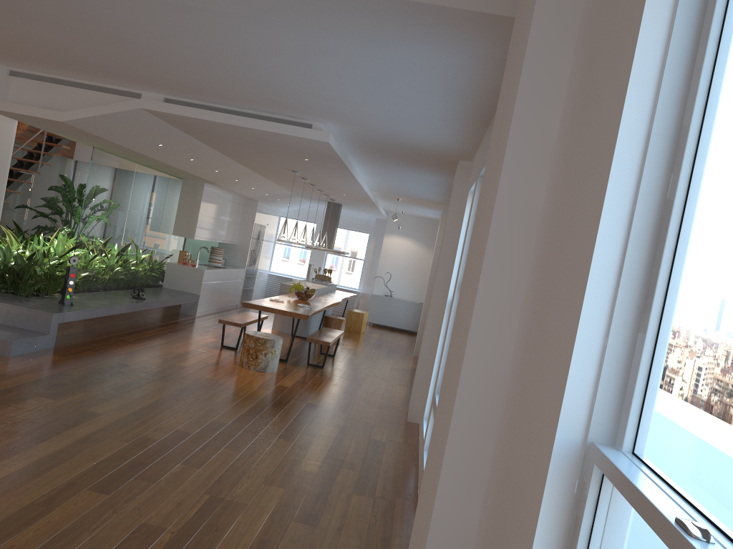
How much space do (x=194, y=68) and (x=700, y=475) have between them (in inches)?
183

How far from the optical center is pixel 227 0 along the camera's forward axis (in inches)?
116

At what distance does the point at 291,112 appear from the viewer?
5667 mm

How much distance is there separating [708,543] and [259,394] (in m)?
5.95

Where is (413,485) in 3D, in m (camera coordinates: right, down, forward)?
(0.34, 1.54, 4.64)

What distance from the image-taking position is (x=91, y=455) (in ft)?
13.2

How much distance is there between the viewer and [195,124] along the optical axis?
20.6ft

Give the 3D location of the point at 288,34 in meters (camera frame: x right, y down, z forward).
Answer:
(-0.44, -1.34, 3.54)

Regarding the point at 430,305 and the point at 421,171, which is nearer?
the point at 430,305

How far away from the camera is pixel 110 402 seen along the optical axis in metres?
5.19

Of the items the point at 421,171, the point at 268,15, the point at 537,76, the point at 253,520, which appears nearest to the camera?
the point at 537,76

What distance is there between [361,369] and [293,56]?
568cm

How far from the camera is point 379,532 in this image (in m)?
3.72

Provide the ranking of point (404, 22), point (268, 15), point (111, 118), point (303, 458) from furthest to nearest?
point (111, 118) > point (303, 458) > point (268, 15) > point (404, 22)

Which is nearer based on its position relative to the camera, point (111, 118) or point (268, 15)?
point (268, 15)

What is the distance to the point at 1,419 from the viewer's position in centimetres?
433

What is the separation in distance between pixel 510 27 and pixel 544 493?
2.09 meters

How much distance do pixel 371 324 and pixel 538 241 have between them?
530 inches

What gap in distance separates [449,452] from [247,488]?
8.51 ft

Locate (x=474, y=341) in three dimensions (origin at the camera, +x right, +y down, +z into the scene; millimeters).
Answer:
(295, 182, 1729)

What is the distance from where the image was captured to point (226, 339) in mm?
9131

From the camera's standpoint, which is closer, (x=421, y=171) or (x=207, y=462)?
(x=207, y=462)

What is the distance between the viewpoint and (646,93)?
1.09 m
